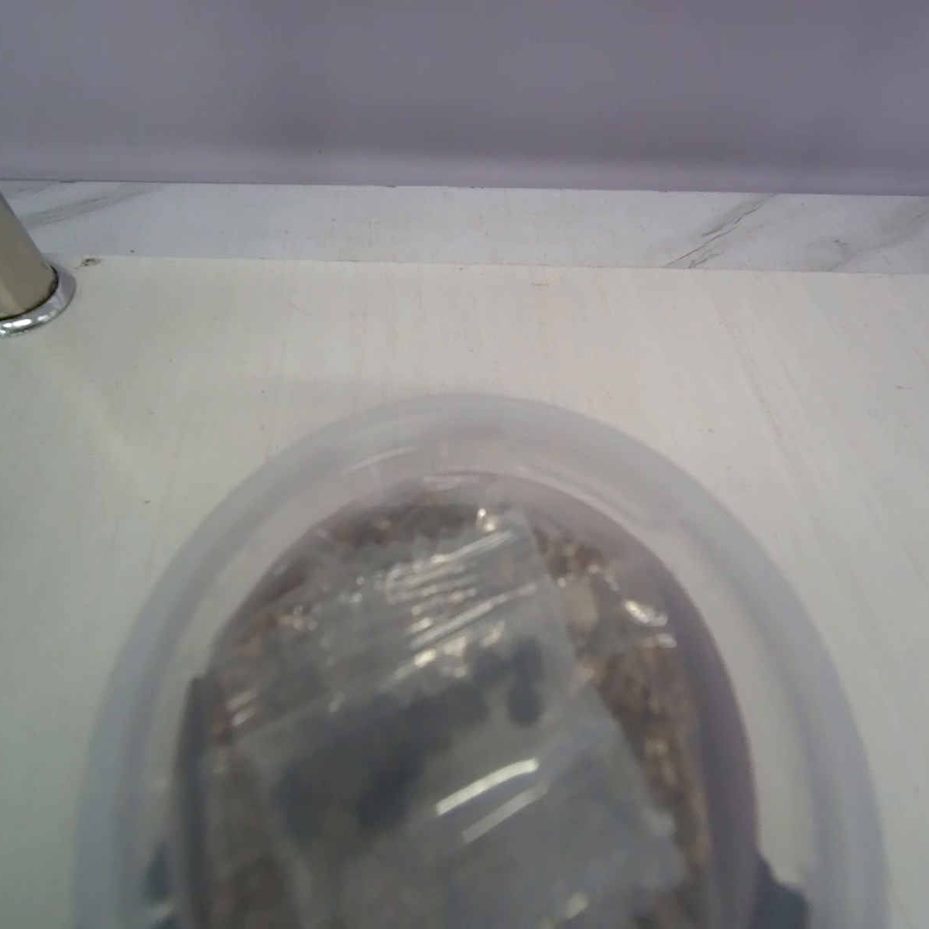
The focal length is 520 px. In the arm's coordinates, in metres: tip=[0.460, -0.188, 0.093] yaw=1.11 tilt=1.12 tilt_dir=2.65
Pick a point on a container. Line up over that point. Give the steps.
Container: at (630, 862)
Where the gripper would land: (458, 761)
Offset right in the image: about 0.017 m
Offset up in the image: about -0.016 m
Image right, in the arm's axes = (cos(yaw), sin(yaw)) = (cos(1.11), sin(1.11)) = (0.445, 0.896)
Image up, in the arm's axes = (-sin(yaw), cos(yaw)) = (-0.896, 0.445)
Move = offset right * image right + offset up * image up = 0.017 * (0.445, 0.896) + (-0.016) * (-0.896, 0.445) = (0.022, 0.008) m
Goal = tip + move = (0.460, -0.188) + (0.022, 0.008) = (0.482, -0.180) m
Distance to move = sqrt(0.022^2 + 0.008^2) = 0.023 m
Lined up already (within 0.02 m)? 0.023 >= 0.02, so no
